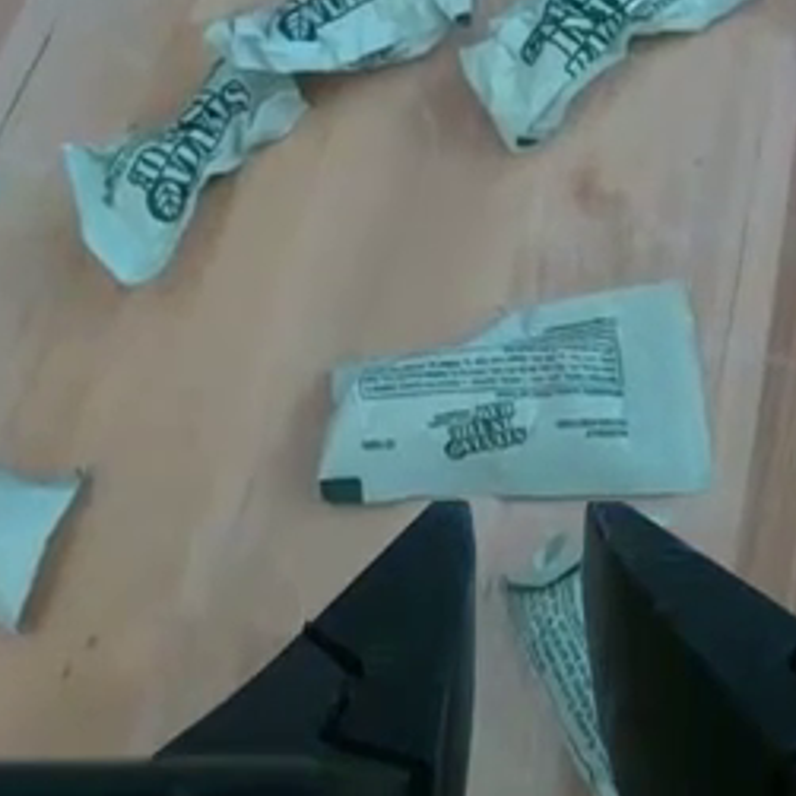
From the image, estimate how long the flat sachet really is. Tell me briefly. In real life, the flat sachet is about 60 millimetres long.
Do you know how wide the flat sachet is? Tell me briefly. The flat sachet has a width of 30 millimetres.
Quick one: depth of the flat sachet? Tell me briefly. The estimated depth of the flat sachet from the camera is 163 millimetres.
